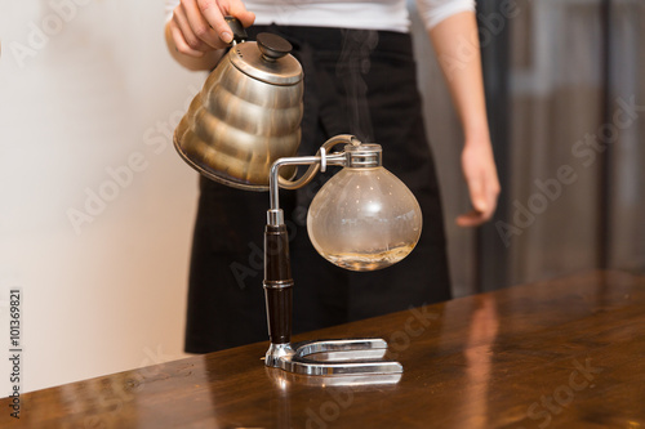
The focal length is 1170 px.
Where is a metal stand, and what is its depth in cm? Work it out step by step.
Location: (281, 298)
Edge pixels: (279, 161), (328, 375)
Size in the image = sqrt((328 - 279)^2 + (375 - 161)^2) = 220 px
Real size: about 22.5 cm
Depth = focal length * real size / size in the image = 1170 * 22.5 / 220 = 119.7 cm
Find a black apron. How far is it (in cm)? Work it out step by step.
Location: (238, 217)
Edge pixels: (245, 343), (408, 36)
Size in the image = sqrt((408 - 245)^2 + (343 - 36)^2) = 348 px
Real size: about 46.7 cm
Depth = focal length * real size / size in the image = 1170 * 46.7 / 348 = 157.0 cm
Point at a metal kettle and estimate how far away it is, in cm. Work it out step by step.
Location: (245, 114)
Edge pixels: (219, 182), (275, 35)
Size in the image = sqrt((275 - 219)^2 + (182 - 35)^2) = 157 px
Real size: about 15.9 cm
Depth = focal length * real size / size in the image = 1170 * 15.9 / 157 = 118.5 cm
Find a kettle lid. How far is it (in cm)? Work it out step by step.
Location: (267, 59)
Edge pixels: (232, 48), (302, 74)
Size in the image = sqrt((302 - 232)^2 + (74 - 48)^2) = 75 px
Real size: about 7.5 cm
Depth = focal length * real size / size in the image = 1170 * 7.5 / 75 = 117.0 cm
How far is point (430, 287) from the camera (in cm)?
162.5
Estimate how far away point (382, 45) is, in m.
1.574
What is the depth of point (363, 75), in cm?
156.7
